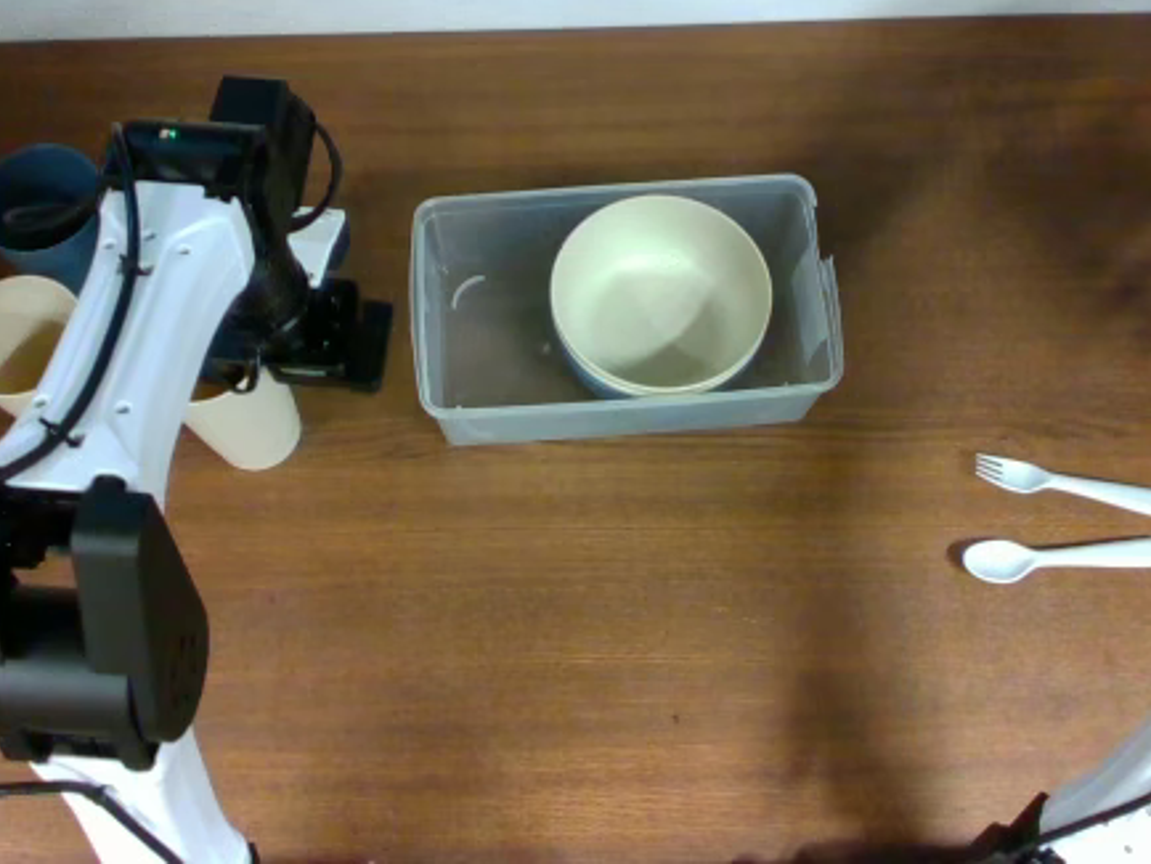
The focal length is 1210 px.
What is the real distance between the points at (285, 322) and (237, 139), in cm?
14.9
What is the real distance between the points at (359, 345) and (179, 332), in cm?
24.6
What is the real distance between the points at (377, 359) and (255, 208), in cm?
18.3
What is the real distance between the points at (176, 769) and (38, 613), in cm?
12.0
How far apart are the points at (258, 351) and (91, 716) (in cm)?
29.7
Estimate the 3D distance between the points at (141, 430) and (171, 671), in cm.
10.0
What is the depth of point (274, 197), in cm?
62.4
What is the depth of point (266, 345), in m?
0.739
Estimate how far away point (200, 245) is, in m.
0.561
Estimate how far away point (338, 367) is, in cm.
75.3
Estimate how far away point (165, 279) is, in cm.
54.5
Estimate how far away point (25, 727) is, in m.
0.500
